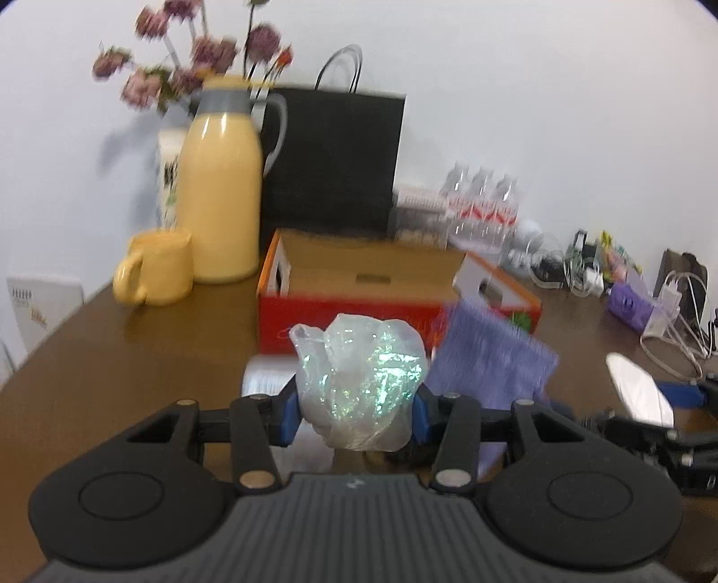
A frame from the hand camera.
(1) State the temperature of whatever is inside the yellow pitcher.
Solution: I can't tell the temperature of its contents from a photo.
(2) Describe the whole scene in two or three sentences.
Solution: A brown tabletop against a pale wall holds a yellow pitcher and mug, a black paper bag, an open red box and some clear bottles, with pinkish flowers rising at the back left. Tangled cables and small items clutter the right side. In the foreground, a black gripper holds a crumpled, shiny translucent item.
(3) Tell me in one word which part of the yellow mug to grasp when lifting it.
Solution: Handle
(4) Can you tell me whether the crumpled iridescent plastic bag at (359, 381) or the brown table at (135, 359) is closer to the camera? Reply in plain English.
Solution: The crumpled iridescent plastic bag, it seems.
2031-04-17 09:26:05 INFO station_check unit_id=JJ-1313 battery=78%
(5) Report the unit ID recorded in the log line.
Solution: The unit ID is JJ-1313.
